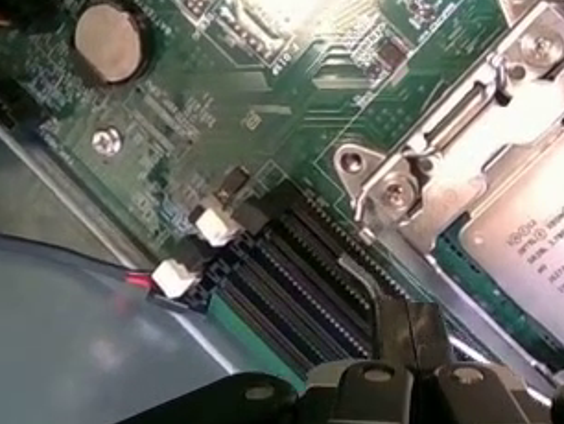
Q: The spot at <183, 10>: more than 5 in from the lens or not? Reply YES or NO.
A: YES
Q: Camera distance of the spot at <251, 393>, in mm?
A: The spot at <251, 393> appears at a camera distance of 109 mm.
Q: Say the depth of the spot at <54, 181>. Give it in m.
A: The camera is separated from the spot at <54, 181> by 0.21 m.
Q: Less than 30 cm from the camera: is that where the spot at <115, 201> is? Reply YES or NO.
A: YES
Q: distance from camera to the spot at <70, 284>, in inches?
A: The spot at <70, 284> is at a depth of 7 in.
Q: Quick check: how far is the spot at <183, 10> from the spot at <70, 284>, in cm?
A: distance from the spot at <183, 10> to the spot at <70, 284> is roughly 7 cm
